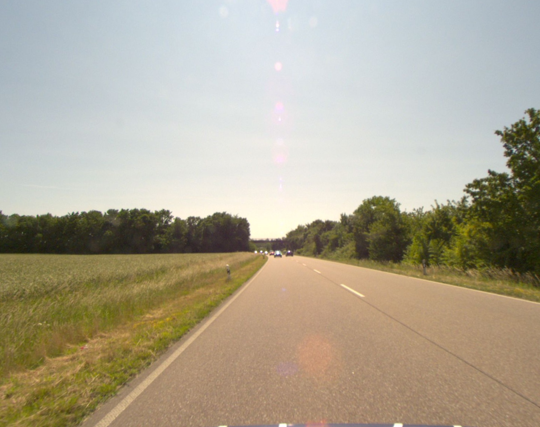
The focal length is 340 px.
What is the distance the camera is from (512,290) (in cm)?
1229

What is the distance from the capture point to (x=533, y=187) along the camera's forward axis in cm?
1455

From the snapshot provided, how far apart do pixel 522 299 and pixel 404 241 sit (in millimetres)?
23986

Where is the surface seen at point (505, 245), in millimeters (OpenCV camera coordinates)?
(11736, 1625, 16460)

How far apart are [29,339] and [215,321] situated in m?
3.79

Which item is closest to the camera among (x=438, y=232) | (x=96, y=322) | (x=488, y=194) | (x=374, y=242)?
(x=96, y=322)

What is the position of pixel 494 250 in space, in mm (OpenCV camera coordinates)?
(11700, 1951, 17204)

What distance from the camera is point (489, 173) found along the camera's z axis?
50.7 ft

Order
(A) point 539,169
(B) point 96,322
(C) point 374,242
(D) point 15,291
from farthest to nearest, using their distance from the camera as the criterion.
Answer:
(C) point 374,242 > (A) point 539,169 > (D) point 15,291 > (B) point 96,322

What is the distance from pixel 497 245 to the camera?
16.8 m

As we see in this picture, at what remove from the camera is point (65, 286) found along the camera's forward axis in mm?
12940

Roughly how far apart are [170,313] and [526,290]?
41.3 ft

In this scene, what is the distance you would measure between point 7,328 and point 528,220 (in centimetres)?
1893

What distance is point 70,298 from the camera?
1210 centimetres

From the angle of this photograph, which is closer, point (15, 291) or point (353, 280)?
point (15, 291)

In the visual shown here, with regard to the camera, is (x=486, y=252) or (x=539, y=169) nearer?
(x=539, y=169)

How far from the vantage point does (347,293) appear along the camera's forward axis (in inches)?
468

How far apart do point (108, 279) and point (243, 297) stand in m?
7.73

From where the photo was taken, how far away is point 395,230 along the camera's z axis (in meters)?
34.0

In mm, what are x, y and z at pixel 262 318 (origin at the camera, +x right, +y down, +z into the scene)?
(-191, 2611, 8186)

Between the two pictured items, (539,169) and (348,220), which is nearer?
(539,169)

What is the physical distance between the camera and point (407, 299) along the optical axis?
33.5ft

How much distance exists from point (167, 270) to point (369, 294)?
15.5m
